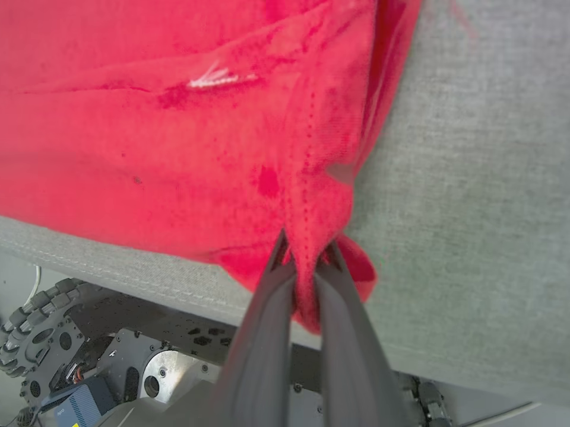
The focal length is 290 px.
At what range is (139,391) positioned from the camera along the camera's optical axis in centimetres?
39.1

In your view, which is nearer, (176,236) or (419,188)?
(419,188)

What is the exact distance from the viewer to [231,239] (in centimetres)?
12.3

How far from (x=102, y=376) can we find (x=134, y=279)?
0.365m

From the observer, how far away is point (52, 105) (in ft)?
0.465

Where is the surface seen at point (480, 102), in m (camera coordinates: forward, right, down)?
(0.089, 0.063, -0.036)

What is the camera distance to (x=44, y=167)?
154 mm

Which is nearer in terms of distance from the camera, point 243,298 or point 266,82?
point 266,82

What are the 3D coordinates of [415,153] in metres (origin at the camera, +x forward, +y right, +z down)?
(0.097, 0.045, -0.021)

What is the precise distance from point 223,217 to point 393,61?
86 millimetres

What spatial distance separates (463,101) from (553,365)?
3.66 inches

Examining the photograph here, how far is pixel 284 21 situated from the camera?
0.333 ft

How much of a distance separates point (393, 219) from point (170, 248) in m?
0.100

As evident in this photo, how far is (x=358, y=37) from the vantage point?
8.9 cm

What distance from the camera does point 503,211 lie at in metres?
0.090

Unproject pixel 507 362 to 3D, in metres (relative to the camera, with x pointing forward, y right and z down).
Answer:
(0.094, 0.077, 0.052)

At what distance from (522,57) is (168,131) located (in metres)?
0.128

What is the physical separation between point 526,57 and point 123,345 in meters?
0.500

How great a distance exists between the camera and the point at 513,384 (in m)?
0.095

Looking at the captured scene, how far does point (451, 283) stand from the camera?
0.097m
